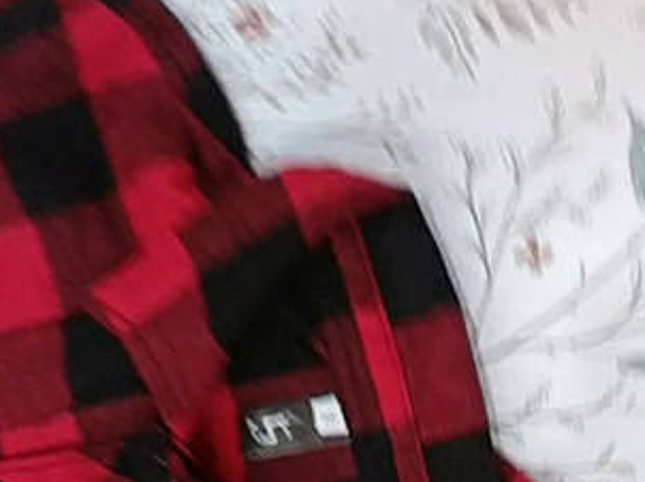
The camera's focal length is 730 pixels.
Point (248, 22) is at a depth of 25.4 centimeters.
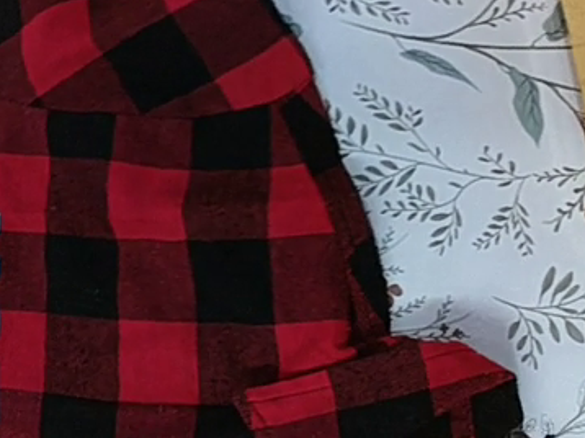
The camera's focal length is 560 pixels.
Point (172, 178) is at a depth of 24.8 centimeters.
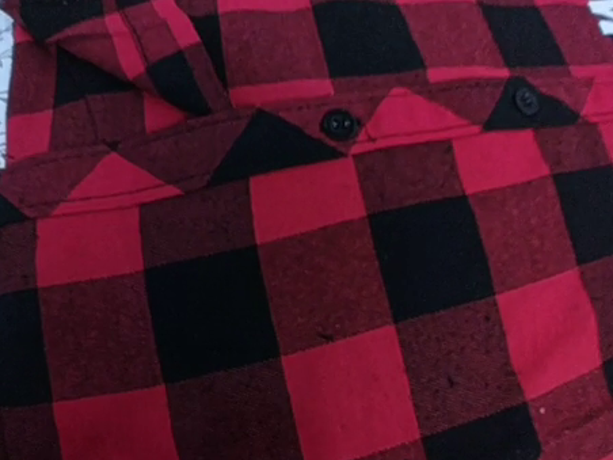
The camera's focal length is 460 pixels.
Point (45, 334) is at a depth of 13.5 centimeters.
